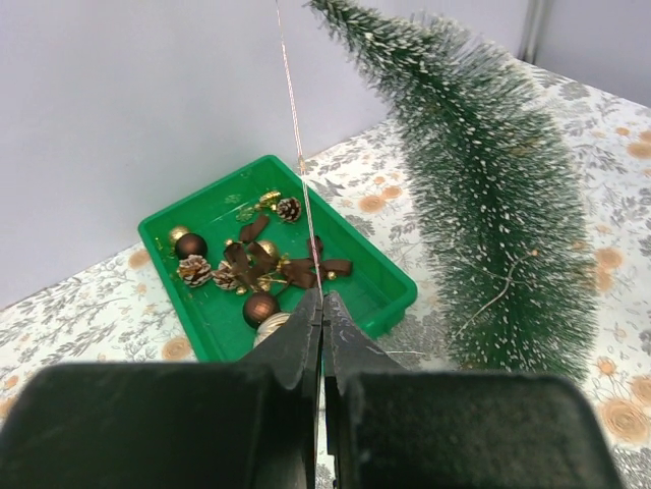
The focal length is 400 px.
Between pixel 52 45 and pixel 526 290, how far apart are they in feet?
1.818

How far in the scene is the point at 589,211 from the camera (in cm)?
55.4

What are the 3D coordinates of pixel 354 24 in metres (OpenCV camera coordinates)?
(0.013, -0.101, 0.179)

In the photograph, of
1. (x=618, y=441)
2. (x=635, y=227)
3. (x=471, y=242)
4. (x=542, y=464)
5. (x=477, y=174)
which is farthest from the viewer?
(x=635, y=227)

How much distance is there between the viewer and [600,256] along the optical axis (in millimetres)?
504

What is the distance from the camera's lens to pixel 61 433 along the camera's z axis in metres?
0.030

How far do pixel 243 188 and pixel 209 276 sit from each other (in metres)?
0.177

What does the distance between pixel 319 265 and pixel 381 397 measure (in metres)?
0.523

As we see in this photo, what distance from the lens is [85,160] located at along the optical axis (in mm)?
546

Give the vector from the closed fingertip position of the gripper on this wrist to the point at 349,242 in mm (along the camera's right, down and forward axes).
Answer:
(32, -26, 390)

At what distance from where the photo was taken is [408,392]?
32mm

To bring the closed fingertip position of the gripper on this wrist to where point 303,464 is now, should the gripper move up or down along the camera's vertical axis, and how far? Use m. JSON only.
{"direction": "down", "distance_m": 0.017}

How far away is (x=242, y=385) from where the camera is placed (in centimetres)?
3.2

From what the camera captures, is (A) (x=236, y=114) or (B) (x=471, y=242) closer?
(B) (x=471, y=242)

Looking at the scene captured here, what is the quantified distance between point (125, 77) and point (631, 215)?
70.2 centimetres

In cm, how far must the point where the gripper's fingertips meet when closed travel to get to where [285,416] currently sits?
10.3

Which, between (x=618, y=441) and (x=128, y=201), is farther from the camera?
(x=128, y=201)

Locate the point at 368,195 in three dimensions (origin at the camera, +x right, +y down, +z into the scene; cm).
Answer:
(6.9, -8.7, 65.2)

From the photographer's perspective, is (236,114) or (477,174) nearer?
(477,174)

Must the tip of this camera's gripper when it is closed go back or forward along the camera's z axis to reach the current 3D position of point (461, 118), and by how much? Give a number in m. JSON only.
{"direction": "forward", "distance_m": 0.061}

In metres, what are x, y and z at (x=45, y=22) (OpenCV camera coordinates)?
(-0.314, -0.251, 0.438)

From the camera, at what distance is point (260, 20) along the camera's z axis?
21.72 inches

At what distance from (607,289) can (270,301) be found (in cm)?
41.1

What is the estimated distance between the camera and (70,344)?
0.555 metres

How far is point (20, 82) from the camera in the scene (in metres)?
0.458

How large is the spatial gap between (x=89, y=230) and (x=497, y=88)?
618 millimetres

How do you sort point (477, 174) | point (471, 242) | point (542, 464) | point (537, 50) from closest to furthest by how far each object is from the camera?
1. point (542, 464)
2. point (477, 174)
3. point (471, 242)
4. point (537, 50)
